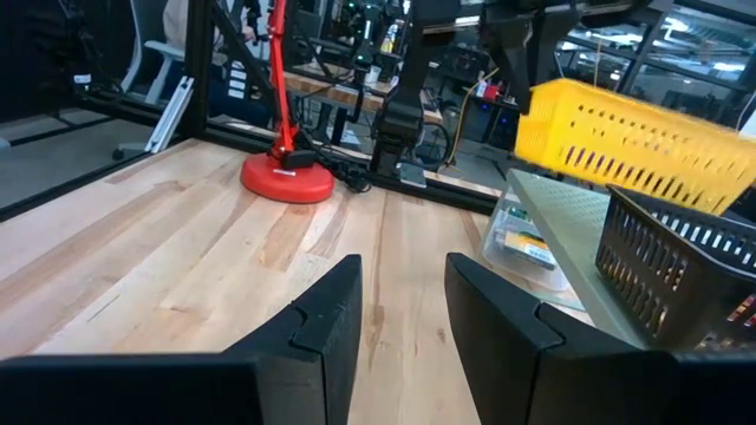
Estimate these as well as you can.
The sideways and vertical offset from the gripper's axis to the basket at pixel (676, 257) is 12.4cm right and 2.5cm down.
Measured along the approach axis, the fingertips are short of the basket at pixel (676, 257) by 5.6cm.
